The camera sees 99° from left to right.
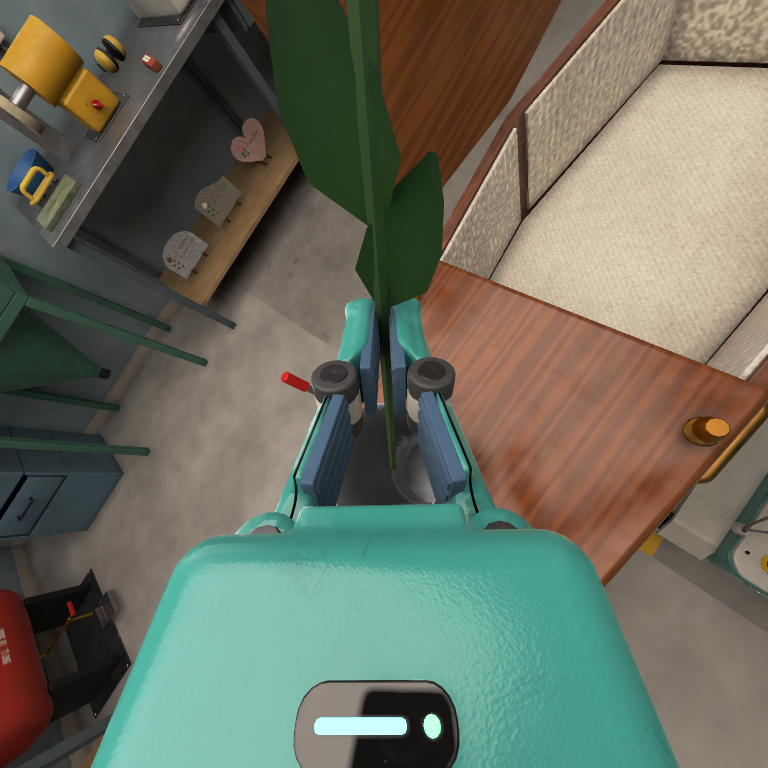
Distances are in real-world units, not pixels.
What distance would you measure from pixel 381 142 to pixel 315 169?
0.060ft

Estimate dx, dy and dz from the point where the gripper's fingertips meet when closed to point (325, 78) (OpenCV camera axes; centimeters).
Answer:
(-1.2, -4.7, -6.6)

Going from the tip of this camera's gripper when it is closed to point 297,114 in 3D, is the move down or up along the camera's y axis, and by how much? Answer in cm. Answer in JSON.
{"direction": "up", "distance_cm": 4.3}

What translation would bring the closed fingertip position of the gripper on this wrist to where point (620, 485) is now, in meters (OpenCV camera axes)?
(0.283, 0.139, 0.257)

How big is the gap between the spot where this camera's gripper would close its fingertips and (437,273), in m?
0.475

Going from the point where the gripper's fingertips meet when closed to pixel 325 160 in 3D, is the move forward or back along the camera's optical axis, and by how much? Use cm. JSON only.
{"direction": "back", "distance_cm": 5.4}

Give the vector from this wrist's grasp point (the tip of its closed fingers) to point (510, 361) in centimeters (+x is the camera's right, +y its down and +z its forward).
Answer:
(18.5, -1.5, 34.6)

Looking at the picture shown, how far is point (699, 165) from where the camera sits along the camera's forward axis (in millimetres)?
710

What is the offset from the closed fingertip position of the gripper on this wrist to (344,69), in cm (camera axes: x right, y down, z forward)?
(-0.8, -4.6, -6.9)

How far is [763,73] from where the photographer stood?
27.74 inches

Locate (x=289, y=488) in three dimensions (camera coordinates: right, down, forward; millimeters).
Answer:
(-24, 26, 83)

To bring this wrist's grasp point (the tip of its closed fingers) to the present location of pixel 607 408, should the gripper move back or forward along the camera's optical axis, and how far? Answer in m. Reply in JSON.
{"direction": "forward", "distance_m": 0.282}

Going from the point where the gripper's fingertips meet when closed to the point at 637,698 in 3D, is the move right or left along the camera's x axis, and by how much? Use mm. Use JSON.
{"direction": "right", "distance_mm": 31}

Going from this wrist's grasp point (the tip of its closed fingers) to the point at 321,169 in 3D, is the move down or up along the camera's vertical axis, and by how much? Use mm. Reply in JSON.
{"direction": "up", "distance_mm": 36}

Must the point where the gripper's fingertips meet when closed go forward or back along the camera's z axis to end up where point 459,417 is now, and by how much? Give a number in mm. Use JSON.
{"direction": "forward", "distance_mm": 355}

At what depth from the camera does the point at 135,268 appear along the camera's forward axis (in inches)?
79.35

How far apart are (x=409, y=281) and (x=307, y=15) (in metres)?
0.064

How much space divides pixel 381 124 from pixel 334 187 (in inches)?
0.78

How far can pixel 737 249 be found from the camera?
64.5 cm

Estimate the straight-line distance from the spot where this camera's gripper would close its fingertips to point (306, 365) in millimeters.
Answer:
1627
